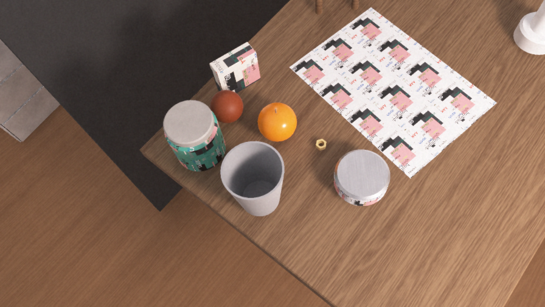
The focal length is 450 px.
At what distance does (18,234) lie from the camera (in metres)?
1.685

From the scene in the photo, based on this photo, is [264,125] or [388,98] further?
[388,98]

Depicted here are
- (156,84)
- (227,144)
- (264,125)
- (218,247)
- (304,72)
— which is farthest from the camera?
(218,247)

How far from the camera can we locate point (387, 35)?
0.851 m

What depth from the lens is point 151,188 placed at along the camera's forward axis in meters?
1.539

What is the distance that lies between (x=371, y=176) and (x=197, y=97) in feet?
1.127

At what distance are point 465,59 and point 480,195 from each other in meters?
0.259

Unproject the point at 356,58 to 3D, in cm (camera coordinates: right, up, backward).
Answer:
(15.5, 17.4, -83.3)

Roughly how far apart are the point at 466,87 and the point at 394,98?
0.414 ft

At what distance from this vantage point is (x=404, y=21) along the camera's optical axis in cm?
86.3

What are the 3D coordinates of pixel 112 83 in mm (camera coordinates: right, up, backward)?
(-391, 172, -1109)

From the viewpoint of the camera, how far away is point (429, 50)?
829mm

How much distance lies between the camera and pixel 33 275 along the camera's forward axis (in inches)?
63.44

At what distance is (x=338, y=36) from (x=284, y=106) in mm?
218

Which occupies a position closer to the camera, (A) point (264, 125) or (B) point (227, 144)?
(A) point (264, 125)

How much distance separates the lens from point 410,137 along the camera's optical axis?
29.71 inches

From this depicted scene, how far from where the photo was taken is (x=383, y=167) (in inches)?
27.44
